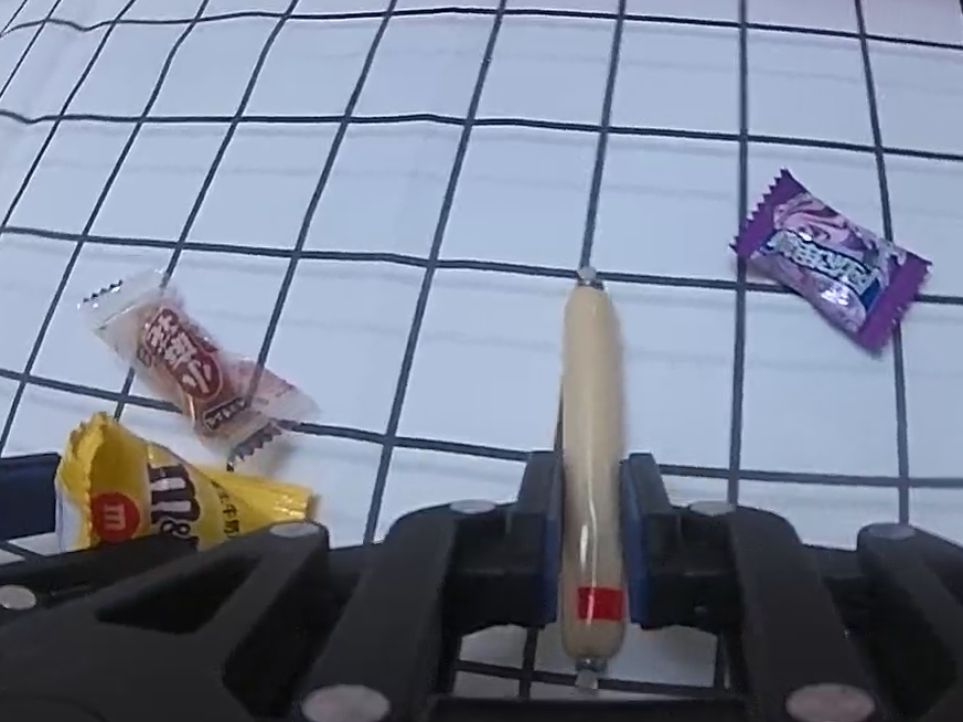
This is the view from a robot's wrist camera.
Question: In the picture, if the reddish wrapped snack slid a little to the right, would the sideways gap between the reddish wrapped snack and the purple candy at <832, 263> widen?
Answer: No.

Question: Suppose a detector swapped the horizontal pixel positions of the purple candy at <832, 263> and the reddish wrapped snack, with x growing rightward. Would the x-value it gives the purple candy at <832, 263> be too large or too small?
Answer: Too small.

